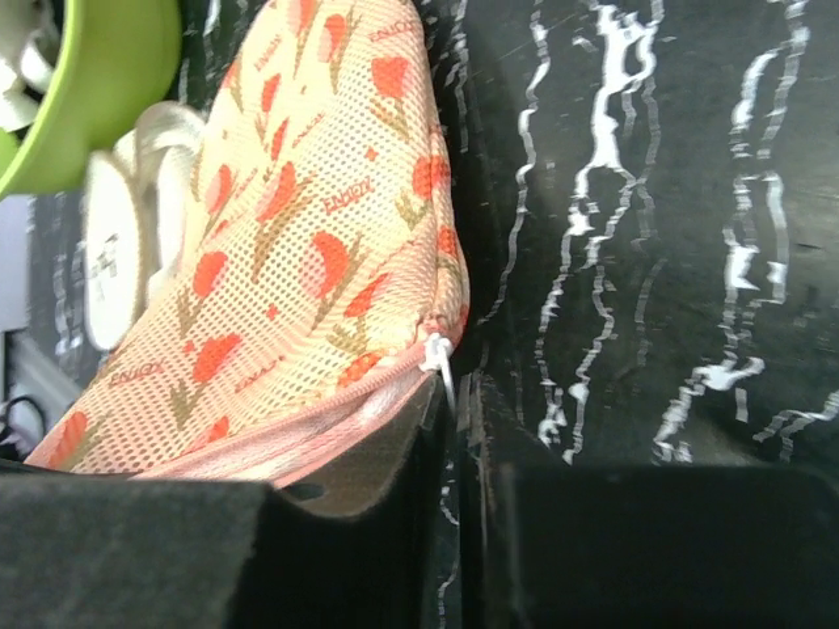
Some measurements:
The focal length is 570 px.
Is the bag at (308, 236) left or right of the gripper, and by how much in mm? It comes to 60 mm to the left.
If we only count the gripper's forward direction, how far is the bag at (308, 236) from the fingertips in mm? Approx. 90 mm.
